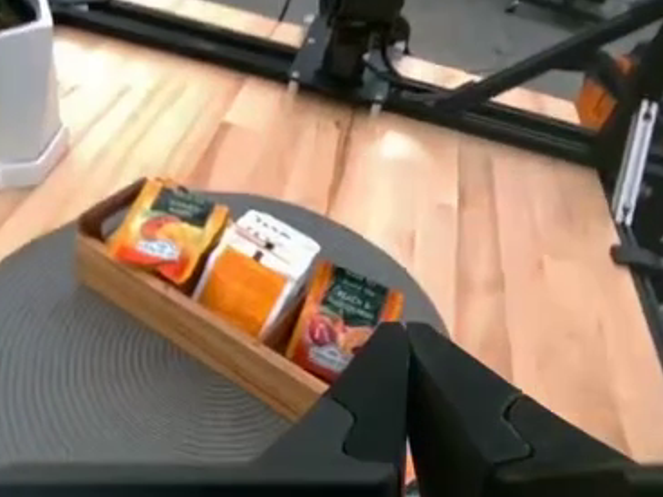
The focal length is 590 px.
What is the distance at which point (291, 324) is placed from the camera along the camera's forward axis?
17.40 inches

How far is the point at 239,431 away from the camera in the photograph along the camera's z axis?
39.7 centimetres

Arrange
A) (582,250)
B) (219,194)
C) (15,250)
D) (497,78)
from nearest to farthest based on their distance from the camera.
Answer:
(15,250) → (219,194) → (582,250) → (497,78)

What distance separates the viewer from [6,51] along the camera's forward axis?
443 mm

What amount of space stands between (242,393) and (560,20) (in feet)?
13.461

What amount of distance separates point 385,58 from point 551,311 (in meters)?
0.394

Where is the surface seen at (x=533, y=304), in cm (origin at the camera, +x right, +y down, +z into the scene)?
(19.3, 5.3, 55.0)

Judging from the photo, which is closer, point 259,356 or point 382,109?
point 259,356

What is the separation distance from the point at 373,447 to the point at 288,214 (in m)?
0.511

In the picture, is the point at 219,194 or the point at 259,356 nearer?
the point at 259,356

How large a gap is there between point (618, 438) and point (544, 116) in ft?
1.602

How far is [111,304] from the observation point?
45.1 cm

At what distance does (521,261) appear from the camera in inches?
23.40

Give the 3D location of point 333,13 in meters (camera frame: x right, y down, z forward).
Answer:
(0.003, -0.275, 0.685)

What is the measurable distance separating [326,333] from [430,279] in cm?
16.3

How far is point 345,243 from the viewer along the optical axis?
554 mm

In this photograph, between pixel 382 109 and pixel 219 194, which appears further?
pixel 382 109

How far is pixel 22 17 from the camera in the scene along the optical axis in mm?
494

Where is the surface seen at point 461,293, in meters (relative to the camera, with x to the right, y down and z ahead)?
(0.121, 0.042, 0.540)

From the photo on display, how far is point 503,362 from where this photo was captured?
1.611 feet

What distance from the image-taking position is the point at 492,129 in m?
0.757

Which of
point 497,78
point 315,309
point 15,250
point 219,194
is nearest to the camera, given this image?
point 315,309

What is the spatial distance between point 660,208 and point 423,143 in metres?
0.344
